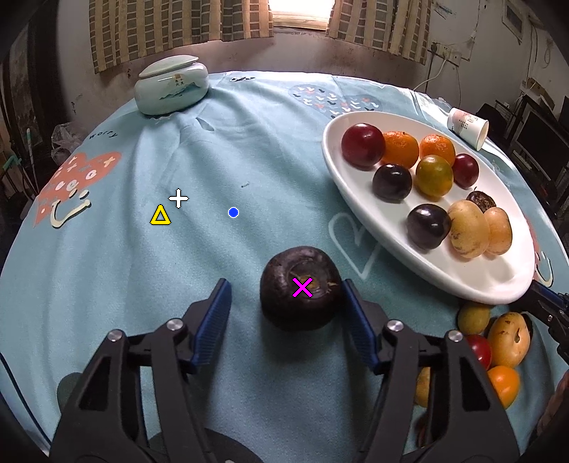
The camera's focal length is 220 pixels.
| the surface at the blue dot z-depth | 6 in. |
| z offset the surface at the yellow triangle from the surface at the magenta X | 2 in. |
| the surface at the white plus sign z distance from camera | 6 in. |
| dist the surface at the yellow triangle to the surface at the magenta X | 5 in. |
